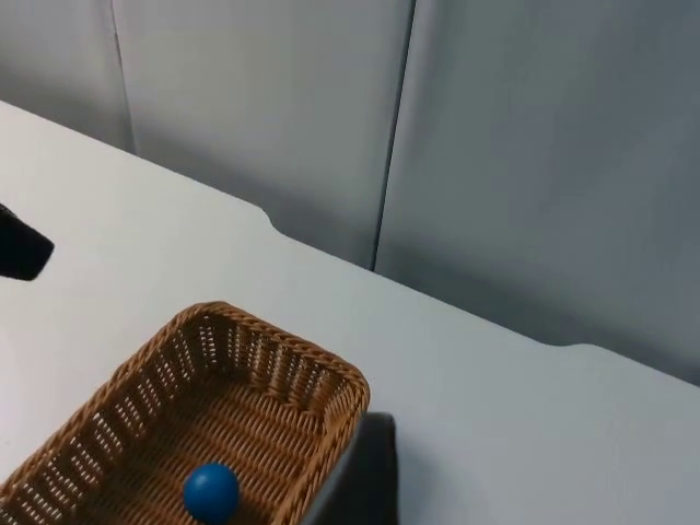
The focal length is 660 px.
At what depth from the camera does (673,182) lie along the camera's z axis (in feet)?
1.994

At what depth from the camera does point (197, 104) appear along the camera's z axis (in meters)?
0.859

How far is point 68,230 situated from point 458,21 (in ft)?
1.626

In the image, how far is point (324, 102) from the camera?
75.1 centimetres

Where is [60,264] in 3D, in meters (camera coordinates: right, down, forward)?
(-0.319, -0.019, 0.745)

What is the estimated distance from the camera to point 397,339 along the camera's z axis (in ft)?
2.336

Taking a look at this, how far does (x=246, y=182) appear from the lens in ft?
2.943

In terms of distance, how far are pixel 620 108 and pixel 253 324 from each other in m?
0.379

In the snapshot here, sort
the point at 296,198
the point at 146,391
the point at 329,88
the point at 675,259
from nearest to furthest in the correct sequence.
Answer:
the point at 146,391, the point at 675,259, the point at 329,88, the point at 296,198

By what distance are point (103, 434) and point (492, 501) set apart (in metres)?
0.335

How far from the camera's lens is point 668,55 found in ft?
1.777

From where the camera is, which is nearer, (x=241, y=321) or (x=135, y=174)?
(x=241, y=321)

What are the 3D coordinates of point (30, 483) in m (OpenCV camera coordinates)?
(-0.234, 0.149, 0.494)

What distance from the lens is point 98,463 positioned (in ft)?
1.801

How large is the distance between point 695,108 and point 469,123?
20.0cm

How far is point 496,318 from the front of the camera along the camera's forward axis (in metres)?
0.820

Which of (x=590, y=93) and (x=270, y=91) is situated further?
(x=270, y=91)

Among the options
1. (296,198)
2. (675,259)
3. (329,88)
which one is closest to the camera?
(675,259)

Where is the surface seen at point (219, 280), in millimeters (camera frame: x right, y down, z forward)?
(-146, -1, 750)

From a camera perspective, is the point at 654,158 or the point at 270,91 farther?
the point at 270,91

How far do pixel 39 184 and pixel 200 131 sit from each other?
0.210 meters

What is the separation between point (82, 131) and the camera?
3.333ft

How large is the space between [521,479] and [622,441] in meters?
0.119
